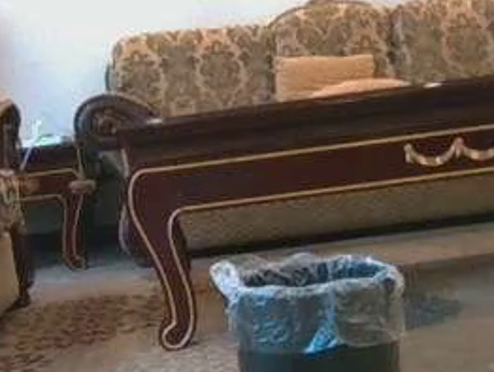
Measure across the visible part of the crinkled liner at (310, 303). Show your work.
Real size ≈ 22.3 cm
Endpoints: (227, 303), (402, 303)
Size in pixels = 402 - 227 = 175 px
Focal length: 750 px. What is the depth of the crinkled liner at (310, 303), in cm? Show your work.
Depth = focal length × real size / size in pixels = 750 × 22.3 / 175 = 95.6 cm
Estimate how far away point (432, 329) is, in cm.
158.3
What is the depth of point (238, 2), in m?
3.60
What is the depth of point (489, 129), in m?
1.60
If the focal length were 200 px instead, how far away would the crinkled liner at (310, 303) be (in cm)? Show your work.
Depth = focal length × real size / size in pixels = 200 × 22.3 / 175 = 25.5 cm
